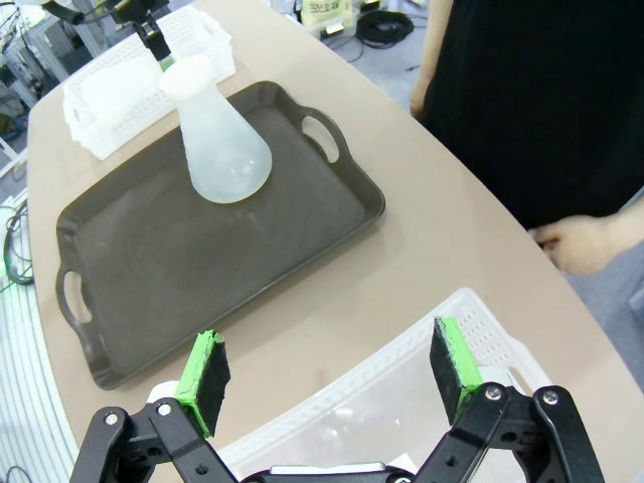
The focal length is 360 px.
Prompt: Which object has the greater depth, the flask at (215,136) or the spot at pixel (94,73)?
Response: The spot at pixel (94,73).

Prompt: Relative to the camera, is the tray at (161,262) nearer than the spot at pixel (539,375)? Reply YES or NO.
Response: NO.

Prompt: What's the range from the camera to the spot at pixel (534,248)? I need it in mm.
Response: 371 mm.

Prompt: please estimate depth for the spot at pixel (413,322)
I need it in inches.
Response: 14.1 in.

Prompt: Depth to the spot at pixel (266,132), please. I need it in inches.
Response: 18.8 in.

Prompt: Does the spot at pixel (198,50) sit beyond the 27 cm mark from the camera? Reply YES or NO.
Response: YES.

